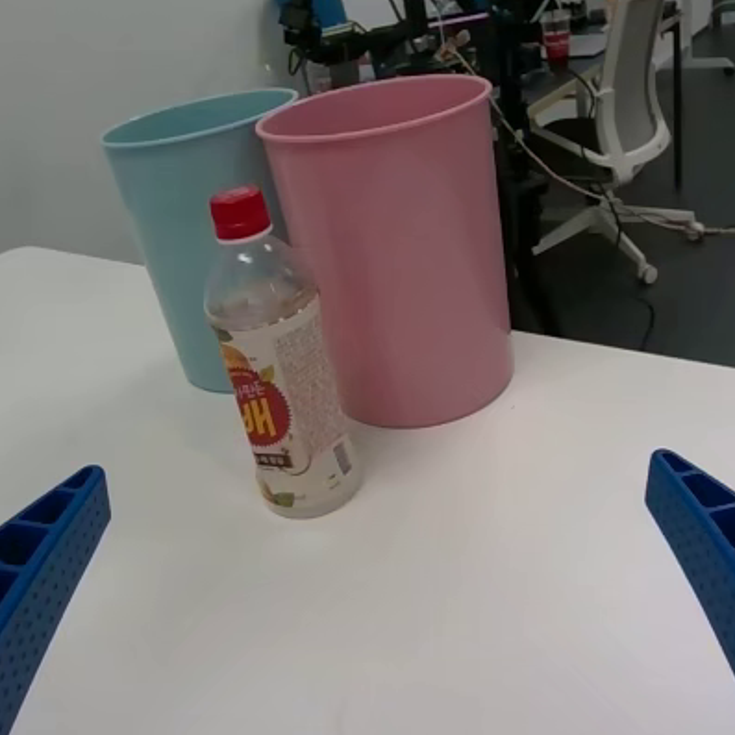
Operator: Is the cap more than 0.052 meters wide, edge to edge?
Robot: No.
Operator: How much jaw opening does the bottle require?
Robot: 0.057 meters
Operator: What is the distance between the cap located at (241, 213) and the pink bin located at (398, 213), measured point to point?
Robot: Close to 0.103 meters.
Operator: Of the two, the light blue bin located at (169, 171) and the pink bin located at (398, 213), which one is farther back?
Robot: The light blue bin, I'd say.
